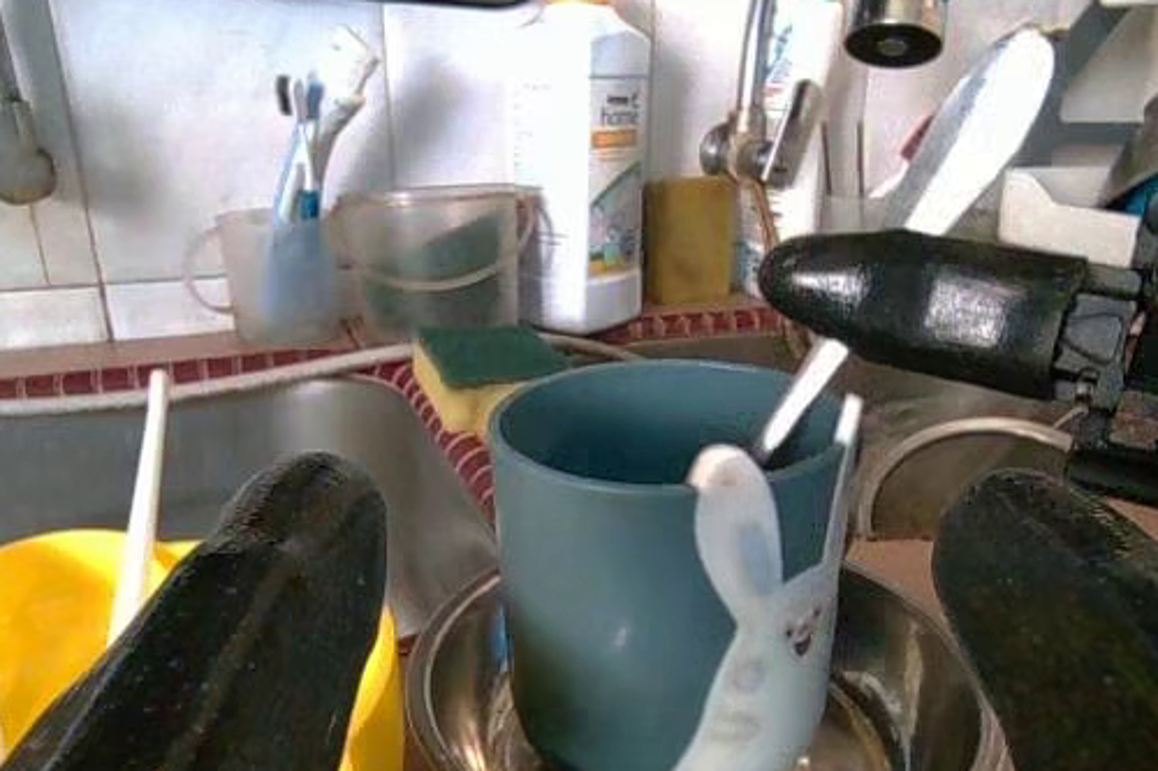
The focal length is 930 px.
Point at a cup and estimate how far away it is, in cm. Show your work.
Pixel: (668, 605)
Opposite edges: (503, 591), (834, 591)
Apparent size = 834 - 503 = 331 px
True size ≈ 7.7 cm
Distance = focal length · true size / apparent size = 930 · 7.7 / 331 = 21.6 cm
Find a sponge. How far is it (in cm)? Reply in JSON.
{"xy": [466, 369], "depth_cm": 47.3}
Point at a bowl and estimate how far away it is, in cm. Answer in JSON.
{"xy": [899, 767], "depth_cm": 23.4}
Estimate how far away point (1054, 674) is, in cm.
8.0
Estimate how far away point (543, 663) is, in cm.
21.4
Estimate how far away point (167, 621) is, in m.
0.07
